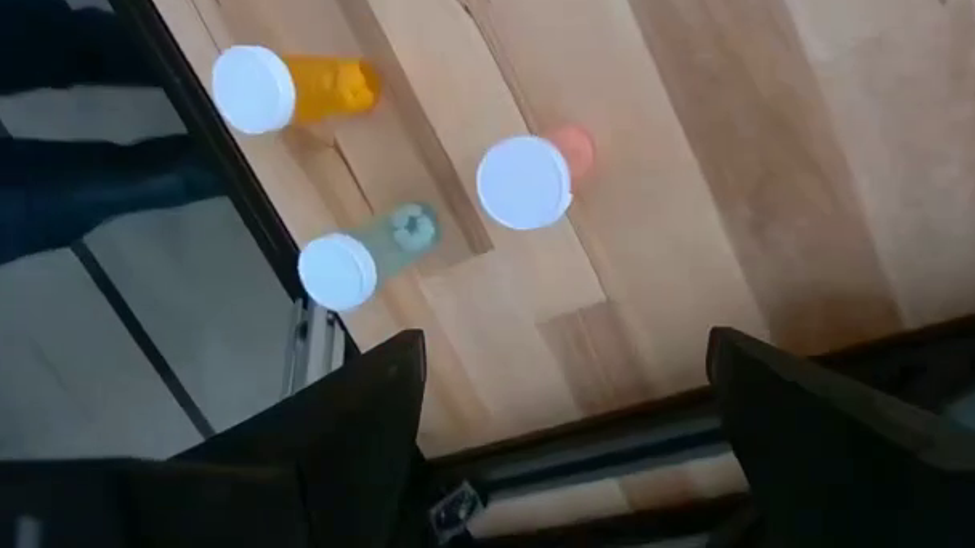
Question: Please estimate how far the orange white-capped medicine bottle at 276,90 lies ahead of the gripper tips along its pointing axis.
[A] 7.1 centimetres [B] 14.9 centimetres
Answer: [A] 7.1 centimetres

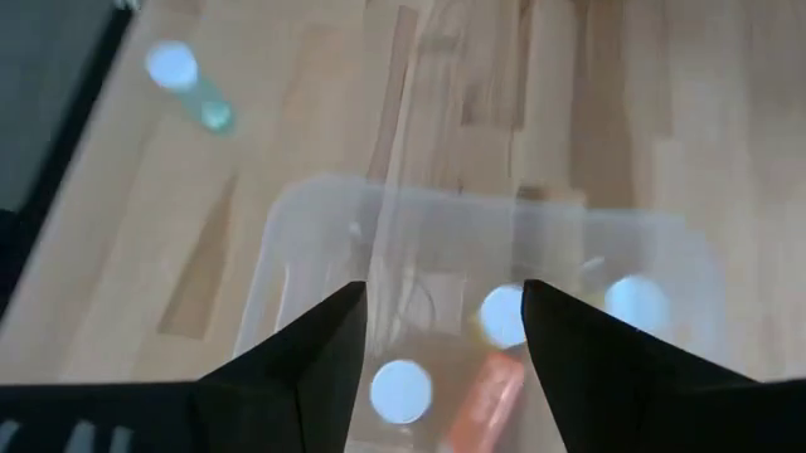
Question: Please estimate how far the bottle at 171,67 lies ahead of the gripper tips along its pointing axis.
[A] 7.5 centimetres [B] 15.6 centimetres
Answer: [B] 15.6 centimetres

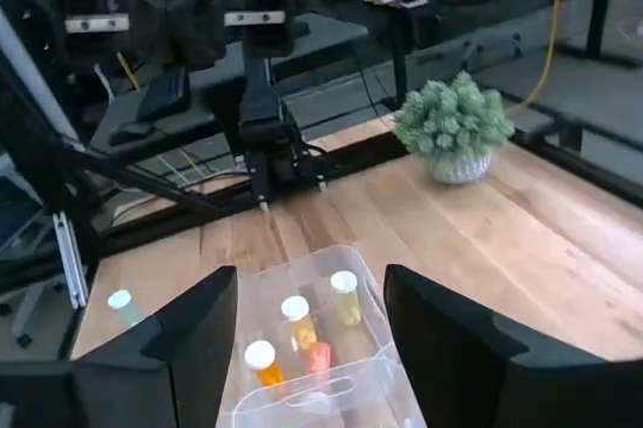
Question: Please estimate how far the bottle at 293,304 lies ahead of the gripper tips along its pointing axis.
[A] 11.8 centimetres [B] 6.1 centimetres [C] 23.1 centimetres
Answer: [C] 23.1 centimetres

